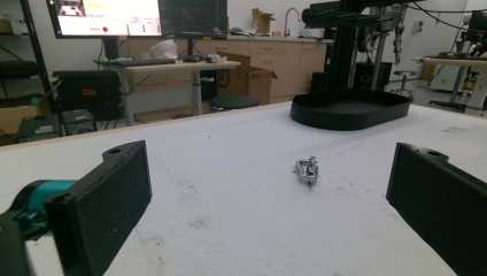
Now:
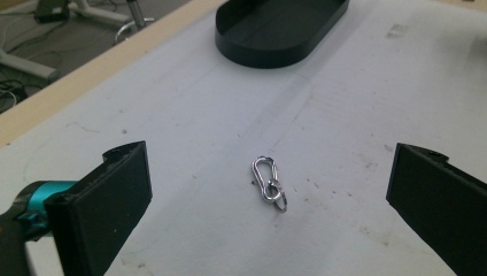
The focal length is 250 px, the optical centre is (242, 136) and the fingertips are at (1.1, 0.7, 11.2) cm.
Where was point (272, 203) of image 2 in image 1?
[306, 183]
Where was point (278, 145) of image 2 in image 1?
[323, 160]
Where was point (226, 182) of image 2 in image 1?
[273, 167]
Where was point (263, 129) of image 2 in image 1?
[313, 152]
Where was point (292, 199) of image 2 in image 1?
[325, 186]
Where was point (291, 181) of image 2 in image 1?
[328, 177]
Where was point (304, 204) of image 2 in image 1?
[336, 190]
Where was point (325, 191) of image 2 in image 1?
[359, 188]
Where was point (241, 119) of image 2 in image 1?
[296, 145]
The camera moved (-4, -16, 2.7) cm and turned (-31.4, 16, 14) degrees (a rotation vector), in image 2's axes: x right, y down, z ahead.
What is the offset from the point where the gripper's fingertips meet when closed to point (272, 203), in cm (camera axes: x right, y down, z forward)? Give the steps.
Same point in image 1: (306, 183)
Lens distortion: small
Corrected for the turn = (306, 183) rotated by (31.4, -16, -14) degrees = (228, 33)
Disparity in y = 33 − 203 = -170 px
Pixels from centre = 33 − 136 = -103 px
Depth = (focal length × move down − pixels from centre × move ahead) ÷ disparity = (250 × (-16) − (-103) × 2.7) ÷ (-170) = (-4000 − (-278.1)) ÷ (-170) = -3721.9 ÷ (-170) = 21.9 cm
Right of the camera = (x − centre x) × depth ÷ focal length = (272 − 242) × 21.9 ÷ 250 = 2.6 cm
Down from the camera = (y − centre y) × depth ÷ focal length = (203 − 136) × 21.9 ÷ 250 = 5.9 cm
Offset = (right, down, depth) − fingertips = (2.6, 5.9, 21.9) − (1.1, 0.7, 11.2) = (1.5, 5.2, 10.7) cm
Would closing now pinch that exact spot? no
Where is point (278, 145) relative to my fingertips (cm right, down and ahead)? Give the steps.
Same point in image 1: (323, 160)
Lens distortion: small
Corrected for the turn = (323, 160) rotated by (31.4, -16, -14) degrees = (240, 4)
Disparity in y = 4 − 145 = -141 px
Pixels from centre = 4 − 136 = -132 px
Depth = (focal length × move down − pixels from centre × move ahead) ÷ disparity = (250 × (-16) − (-132) × 2.7) ÷ (-141) = (-4000 − (-356.4)) ÷ (-141) = -3643.6 ÷ (-141) = 25.8 cm
Right of the camera = (x − centre x) × depth ÷ focal length = (278 − 242) × 25.8 ÷ 250 = 3.7 cm
Down from the camera = (y − centre y) × depth ÷ focal length = (145 − 136) × 25.8 ÷ 250 = 0.9 cm
Offset = (right, down, depth) − fingertips = (3.7, 0.9, 25.8) − (1.1, 0.7, 11.2) = (2.6, 0.2, 14.6) cm
Would closing now pinch that exact spot? no
